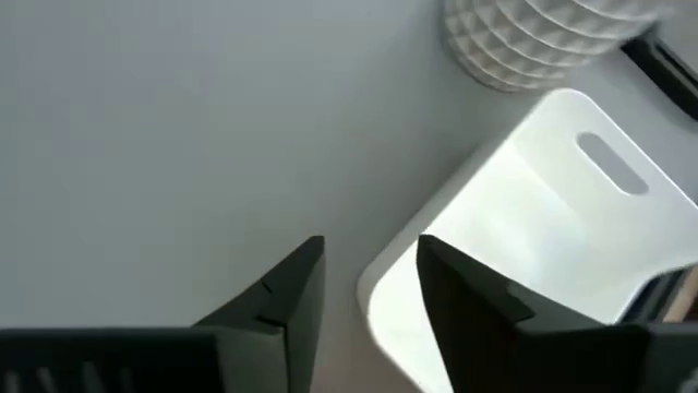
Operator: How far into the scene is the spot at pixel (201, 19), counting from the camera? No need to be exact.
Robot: 27 cm
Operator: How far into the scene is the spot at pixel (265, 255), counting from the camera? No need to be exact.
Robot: 25 cm
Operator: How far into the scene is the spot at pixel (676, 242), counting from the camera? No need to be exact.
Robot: 24 cm
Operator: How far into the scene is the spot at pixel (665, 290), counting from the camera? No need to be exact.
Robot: 27 cm
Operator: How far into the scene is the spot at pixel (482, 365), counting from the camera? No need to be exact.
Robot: 7 cm
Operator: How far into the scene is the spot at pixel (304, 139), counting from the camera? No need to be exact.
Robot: 27 cm
